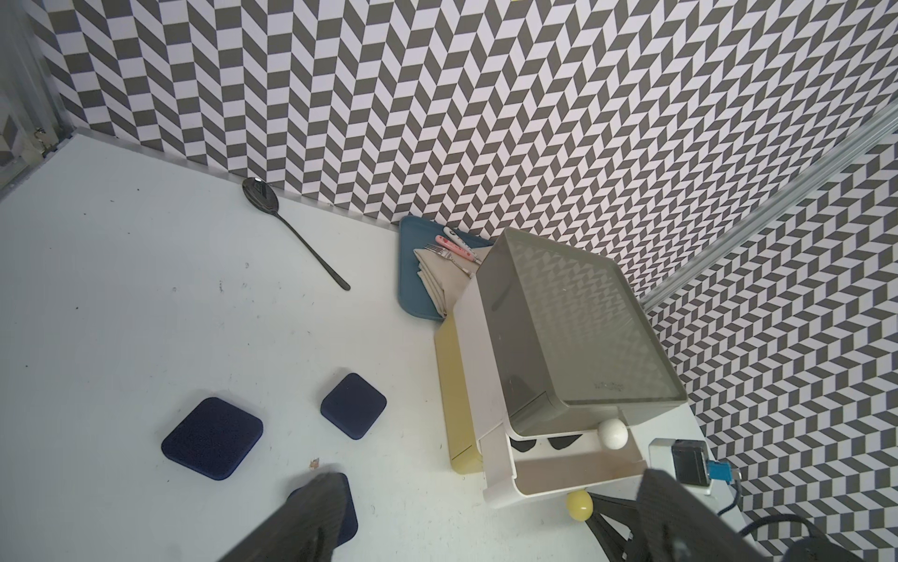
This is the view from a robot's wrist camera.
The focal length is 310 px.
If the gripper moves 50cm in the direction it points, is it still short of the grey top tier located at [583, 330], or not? No.
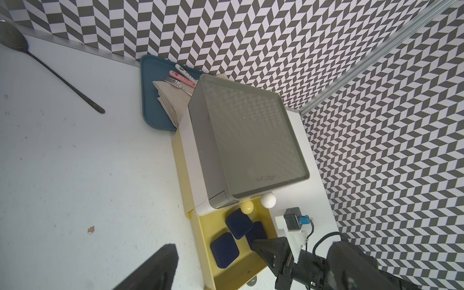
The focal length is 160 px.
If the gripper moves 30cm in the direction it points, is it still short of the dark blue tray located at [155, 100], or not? Yes.
